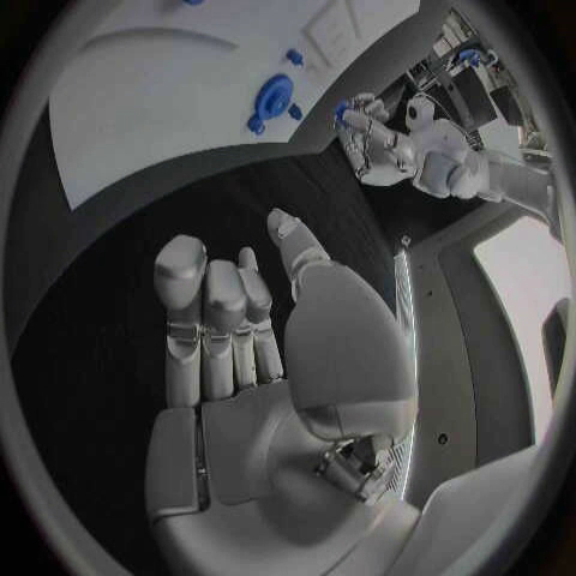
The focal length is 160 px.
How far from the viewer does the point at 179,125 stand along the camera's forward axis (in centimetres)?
11.1

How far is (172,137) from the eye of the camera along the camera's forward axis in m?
0.12
